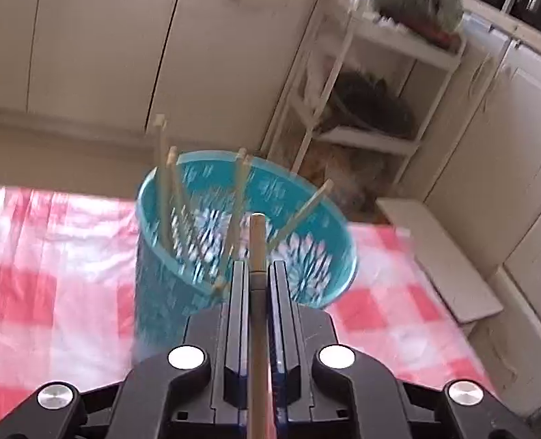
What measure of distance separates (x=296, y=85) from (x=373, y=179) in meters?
0.368

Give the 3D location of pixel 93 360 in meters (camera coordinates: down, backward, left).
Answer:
(0.114, -0.296, 0.135)

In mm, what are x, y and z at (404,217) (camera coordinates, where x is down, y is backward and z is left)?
(0, -976, -320)

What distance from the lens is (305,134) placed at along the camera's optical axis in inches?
42.88

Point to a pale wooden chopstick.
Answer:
(259,407)

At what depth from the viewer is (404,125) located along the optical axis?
45.69 inches

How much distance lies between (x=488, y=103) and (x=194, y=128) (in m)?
0.844

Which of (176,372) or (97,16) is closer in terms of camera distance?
(176,372)

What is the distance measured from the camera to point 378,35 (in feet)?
2.880

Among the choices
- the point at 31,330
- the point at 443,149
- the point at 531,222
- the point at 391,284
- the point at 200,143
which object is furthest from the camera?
the point at 200,143

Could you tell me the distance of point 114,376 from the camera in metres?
0.294

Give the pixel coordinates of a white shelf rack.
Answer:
(364, 80)

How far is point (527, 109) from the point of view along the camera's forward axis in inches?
32.48

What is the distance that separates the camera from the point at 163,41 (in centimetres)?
102.9

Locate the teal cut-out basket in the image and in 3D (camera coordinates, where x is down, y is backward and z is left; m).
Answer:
(309, 264), at (0.032, -0.294, -0.028)

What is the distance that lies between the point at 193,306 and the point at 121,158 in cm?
109.4

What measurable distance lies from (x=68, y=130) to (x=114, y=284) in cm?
96.9

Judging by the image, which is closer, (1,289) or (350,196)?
(1,289)

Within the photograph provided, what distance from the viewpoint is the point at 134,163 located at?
120.5 centimetres

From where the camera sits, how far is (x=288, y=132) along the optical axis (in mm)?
1170
